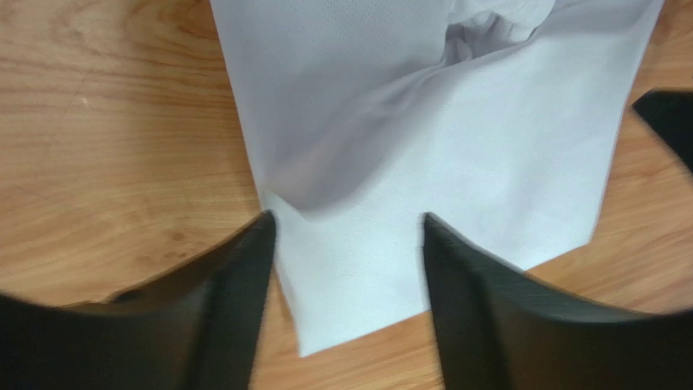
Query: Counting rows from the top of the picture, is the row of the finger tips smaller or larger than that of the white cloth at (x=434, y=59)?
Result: The row number is larger for the finger tips.
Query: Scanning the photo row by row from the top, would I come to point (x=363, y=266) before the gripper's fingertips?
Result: No.
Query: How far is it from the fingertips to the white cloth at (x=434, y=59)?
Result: 8.3 centimetres, roughly.
